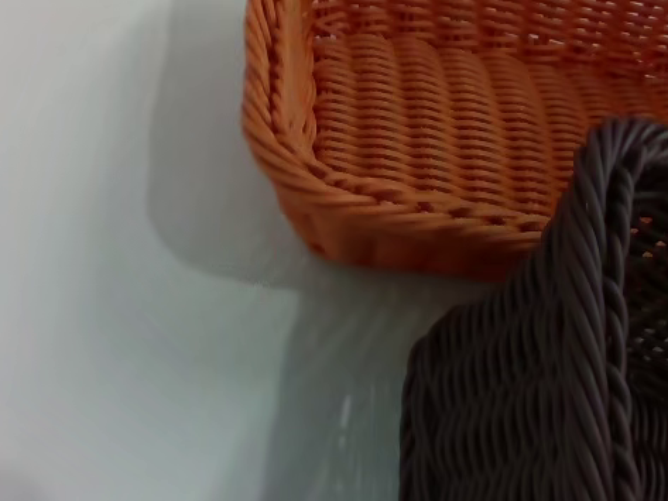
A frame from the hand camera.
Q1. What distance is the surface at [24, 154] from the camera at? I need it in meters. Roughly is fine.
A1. 0.34

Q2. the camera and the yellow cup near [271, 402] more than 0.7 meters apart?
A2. Can't see any yellow cup

